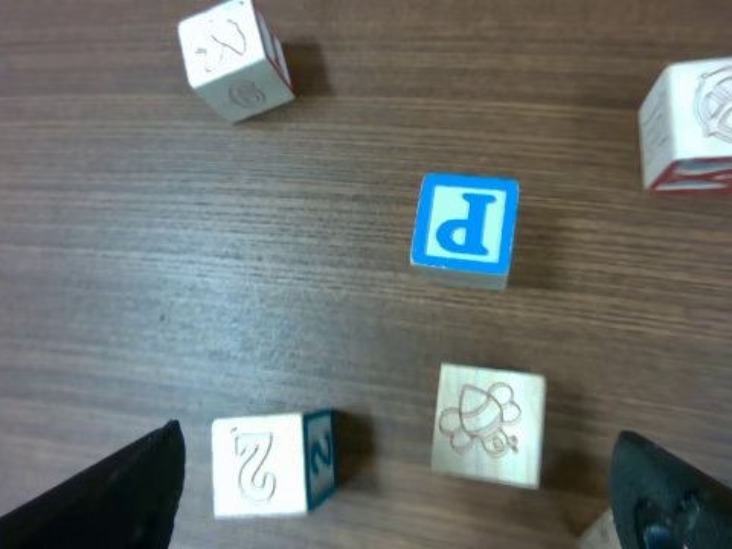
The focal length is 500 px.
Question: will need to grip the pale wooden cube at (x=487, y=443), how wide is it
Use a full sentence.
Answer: The estimated width of the pale wooden cube at (x=487, y=443) is 0.030 metres.

